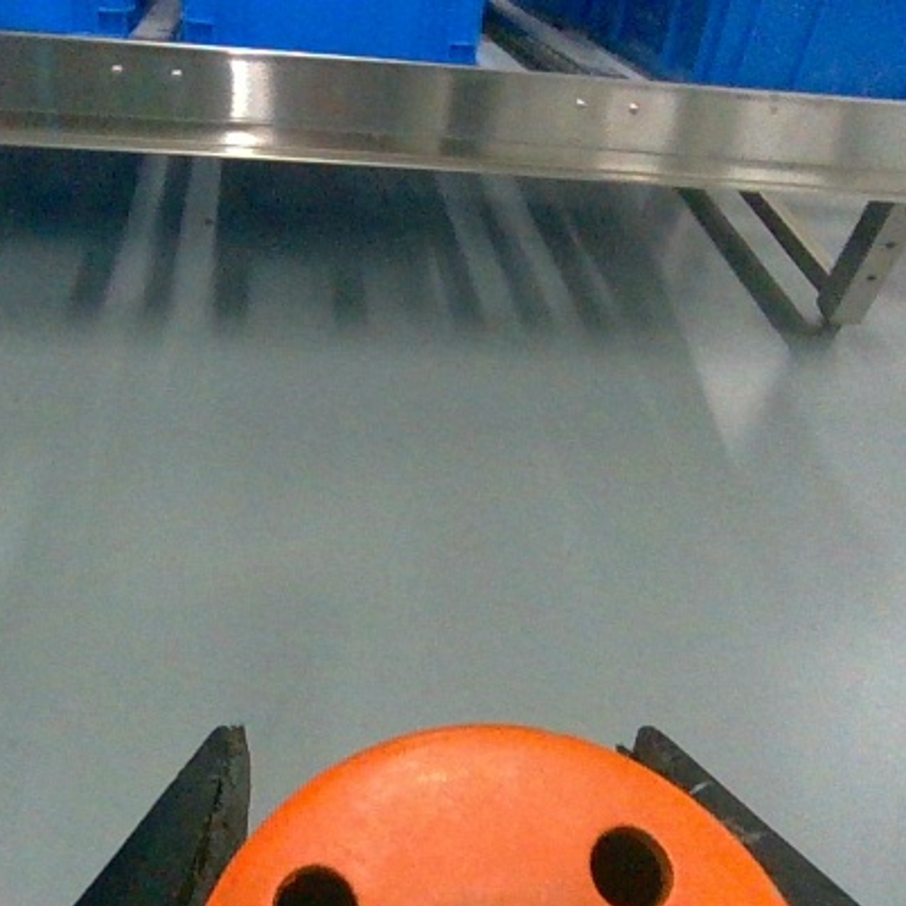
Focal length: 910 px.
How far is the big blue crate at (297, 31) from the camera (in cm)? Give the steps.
True size ≈ 30.8 cm
Edges: (183, 31), (478, 31)
Size in the image = 478 − 183 = 295 px
Distance = focal length × true size / size in the image = 910 × 30.8 / 295 = 95.0 cm
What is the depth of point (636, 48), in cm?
117.4
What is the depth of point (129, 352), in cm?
116.8
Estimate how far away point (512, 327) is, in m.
1.285
